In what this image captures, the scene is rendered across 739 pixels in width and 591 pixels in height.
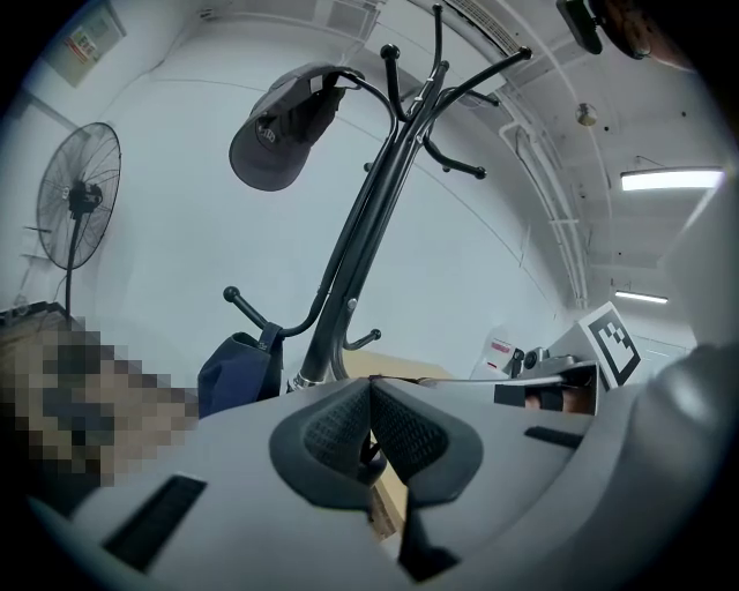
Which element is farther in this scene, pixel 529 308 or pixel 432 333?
pixel 529 308

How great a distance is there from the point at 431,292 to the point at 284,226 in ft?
3.66

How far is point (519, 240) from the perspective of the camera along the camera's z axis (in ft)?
5.84

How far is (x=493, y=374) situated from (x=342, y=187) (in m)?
2.16

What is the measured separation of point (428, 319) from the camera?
1.35m

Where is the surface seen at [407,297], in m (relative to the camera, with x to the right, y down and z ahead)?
(0.266, 0.025, 1.250)

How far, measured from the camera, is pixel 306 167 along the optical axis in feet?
2.94

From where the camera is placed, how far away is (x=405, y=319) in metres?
1.27

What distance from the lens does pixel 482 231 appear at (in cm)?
148.0

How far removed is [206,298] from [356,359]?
94.9cm

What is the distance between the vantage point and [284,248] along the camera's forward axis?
92.3cm

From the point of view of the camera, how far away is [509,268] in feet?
5.69

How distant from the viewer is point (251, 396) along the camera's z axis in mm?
170

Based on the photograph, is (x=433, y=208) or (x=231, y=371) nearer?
(x=231, y=371)

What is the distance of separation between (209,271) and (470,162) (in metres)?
2.29

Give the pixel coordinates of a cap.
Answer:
[277, 134]

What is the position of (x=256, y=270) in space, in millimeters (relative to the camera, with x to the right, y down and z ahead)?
(-635, -130, 881)

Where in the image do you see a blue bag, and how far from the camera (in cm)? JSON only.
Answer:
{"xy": [237, 373], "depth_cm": 17.3}

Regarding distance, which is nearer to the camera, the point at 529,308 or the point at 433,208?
the point at 433,208
